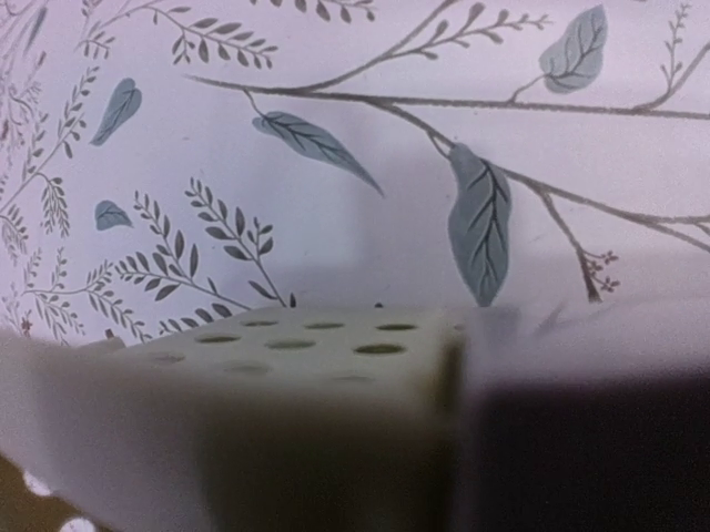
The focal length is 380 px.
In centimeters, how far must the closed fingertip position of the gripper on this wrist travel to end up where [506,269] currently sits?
6.2

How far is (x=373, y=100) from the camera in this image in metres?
0.089

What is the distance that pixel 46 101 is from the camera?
0.130 meters

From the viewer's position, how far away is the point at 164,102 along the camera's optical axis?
108 mm

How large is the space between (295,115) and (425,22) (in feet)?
0.140

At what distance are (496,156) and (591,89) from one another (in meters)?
0.032

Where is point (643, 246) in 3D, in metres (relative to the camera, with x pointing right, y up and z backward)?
(0.072, 0.004, -0.074)

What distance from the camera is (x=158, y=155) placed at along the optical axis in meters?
0.110

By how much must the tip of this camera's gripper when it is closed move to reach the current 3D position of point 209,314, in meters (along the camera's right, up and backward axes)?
(-0.044, 0.035, -0.016)

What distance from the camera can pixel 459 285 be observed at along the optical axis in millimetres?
88

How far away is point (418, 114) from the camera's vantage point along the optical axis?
87 millimetres

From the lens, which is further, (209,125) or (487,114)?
(209,125)

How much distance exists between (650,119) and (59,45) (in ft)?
0.771

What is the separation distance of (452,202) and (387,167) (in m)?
0.018

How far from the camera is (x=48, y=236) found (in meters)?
0.134

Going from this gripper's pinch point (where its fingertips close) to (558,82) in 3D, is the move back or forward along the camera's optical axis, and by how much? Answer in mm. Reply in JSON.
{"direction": "back", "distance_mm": 18}

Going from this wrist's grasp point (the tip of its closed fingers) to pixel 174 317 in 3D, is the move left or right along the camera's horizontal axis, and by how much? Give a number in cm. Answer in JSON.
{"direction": "left", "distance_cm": 5.8}

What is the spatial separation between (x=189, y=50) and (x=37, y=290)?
0.137 metres

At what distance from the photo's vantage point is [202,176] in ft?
0.346

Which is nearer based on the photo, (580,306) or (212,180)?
(580,306)

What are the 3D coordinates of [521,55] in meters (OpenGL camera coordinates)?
(0.042, 0.051, -0.078)

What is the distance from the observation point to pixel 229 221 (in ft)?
0.342

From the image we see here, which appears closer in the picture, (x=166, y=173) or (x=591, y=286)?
(x=591, y=286)

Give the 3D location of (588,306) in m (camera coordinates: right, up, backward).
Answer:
(0.058, -0.011, -0.080)

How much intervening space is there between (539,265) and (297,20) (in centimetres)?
9.2
